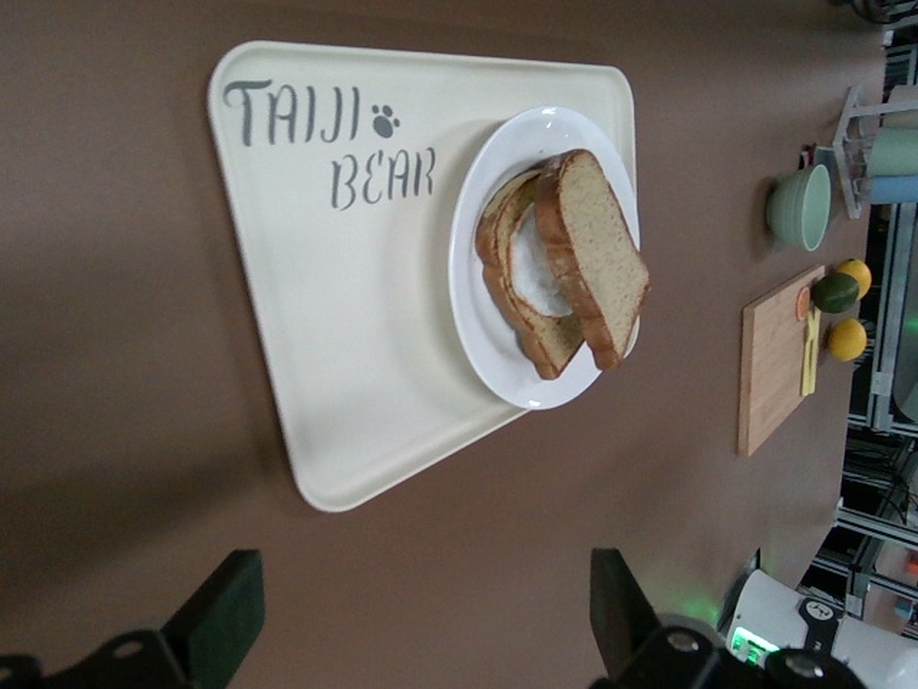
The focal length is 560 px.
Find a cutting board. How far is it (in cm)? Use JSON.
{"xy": [772, 330], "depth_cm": 83.9}
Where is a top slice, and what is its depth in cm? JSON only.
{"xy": [597, 266], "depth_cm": 41.0}
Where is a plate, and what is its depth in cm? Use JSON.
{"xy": [537, 135], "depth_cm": 41.9}
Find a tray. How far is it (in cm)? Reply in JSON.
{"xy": [349, 147], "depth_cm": 33.2}
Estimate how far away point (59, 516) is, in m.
0.253
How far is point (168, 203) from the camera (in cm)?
26.7
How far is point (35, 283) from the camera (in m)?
0.236
